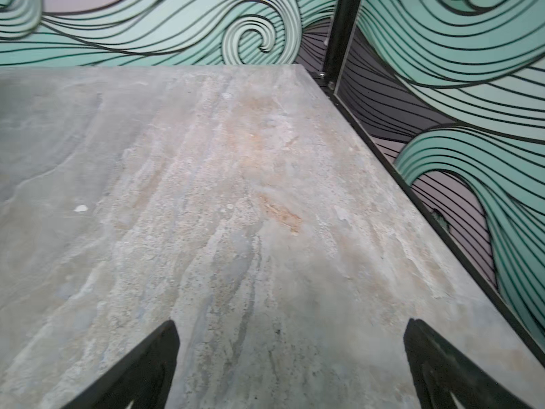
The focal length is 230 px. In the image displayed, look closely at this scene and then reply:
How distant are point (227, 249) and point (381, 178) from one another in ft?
0.636

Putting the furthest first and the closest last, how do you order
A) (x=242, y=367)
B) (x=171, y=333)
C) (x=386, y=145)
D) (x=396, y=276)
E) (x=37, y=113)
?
(x=386, y=145) > (x=37, y=113) > (x=396, y=276) > (x=242, y=367) > (x=171, y=333)

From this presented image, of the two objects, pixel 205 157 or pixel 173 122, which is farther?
pixel 173 122

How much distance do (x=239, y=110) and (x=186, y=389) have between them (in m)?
0.291

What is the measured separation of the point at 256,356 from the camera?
0.505ft

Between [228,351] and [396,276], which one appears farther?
[396,276]

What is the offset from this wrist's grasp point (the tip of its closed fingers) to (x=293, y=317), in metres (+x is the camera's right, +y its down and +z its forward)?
(0.009, 0.028, 0.075)

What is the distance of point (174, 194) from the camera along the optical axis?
227mm

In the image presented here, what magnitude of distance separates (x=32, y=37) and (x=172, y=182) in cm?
29.7

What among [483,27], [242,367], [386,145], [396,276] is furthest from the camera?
[386,145]

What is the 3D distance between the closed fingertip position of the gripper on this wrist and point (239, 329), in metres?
0.080

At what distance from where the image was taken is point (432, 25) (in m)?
0.265

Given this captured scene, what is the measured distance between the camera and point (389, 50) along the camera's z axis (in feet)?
1.085

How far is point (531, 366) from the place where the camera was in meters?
0.158

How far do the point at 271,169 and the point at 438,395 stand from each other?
0.712ft

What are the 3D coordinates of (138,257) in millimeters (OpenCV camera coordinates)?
(-103, 39, 188)

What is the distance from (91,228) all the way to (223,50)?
0.338 metres

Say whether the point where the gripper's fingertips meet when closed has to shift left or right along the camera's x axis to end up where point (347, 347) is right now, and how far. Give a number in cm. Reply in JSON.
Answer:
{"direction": "right", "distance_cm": 4.7}

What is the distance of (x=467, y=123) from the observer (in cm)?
24.5

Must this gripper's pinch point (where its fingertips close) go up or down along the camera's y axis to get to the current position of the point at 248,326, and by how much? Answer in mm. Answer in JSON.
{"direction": "down", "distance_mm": 31}

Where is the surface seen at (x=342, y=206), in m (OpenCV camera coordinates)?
(0.074, 0.001, 0.236)

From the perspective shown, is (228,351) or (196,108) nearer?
(228,351)

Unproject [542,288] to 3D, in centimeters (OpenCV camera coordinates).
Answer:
(26.2, 7.7, 20.2)

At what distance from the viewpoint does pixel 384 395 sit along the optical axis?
14.4cm

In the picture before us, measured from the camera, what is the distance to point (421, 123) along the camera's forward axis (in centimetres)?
30.0

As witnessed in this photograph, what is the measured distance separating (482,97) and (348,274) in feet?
0.757

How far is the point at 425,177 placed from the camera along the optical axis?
0.306 m
